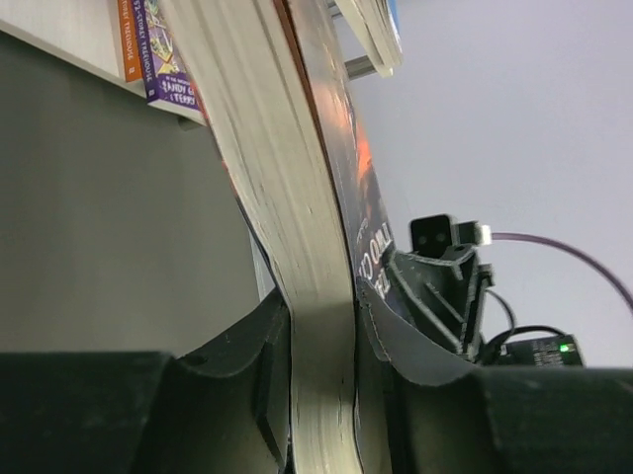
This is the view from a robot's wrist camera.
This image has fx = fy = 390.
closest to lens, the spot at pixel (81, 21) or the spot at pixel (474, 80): the spot at pixel (81, 21)
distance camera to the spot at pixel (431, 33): 28 inches
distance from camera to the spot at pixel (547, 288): 26 inches
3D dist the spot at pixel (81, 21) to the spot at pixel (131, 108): 5 inches
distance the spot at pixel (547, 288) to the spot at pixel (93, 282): 27 inches
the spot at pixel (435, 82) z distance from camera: 28 inches
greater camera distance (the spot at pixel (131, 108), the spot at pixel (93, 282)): the spot at pixel (131, 108)
